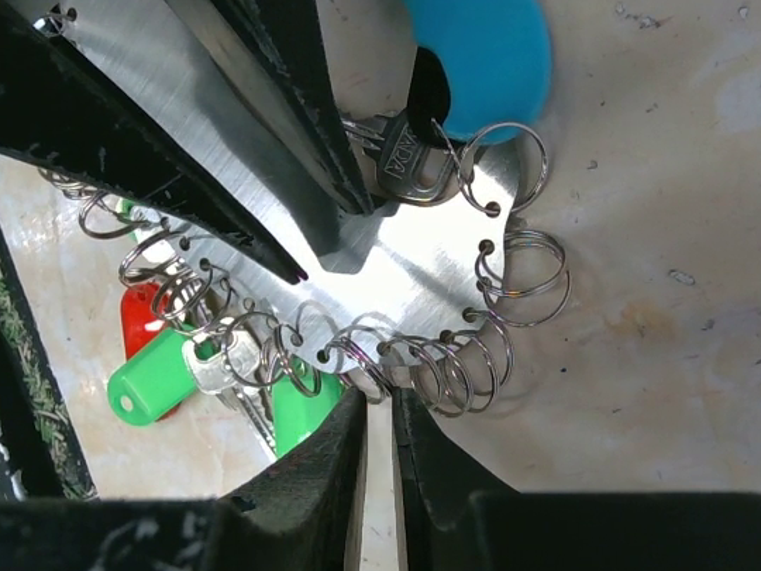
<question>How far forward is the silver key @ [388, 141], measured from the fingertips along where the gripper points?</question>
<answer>0.054m</answer>
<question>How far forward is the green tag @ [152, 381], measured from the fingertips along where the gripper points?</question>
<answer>0.024m</answer>
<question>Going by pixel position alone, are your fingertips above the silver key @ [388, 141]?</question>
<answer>no</answer>
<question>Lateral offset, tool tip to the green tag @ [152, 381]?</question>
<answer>0.078m left</answer>
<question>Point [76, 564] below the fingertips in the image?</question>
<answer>yes</answer>
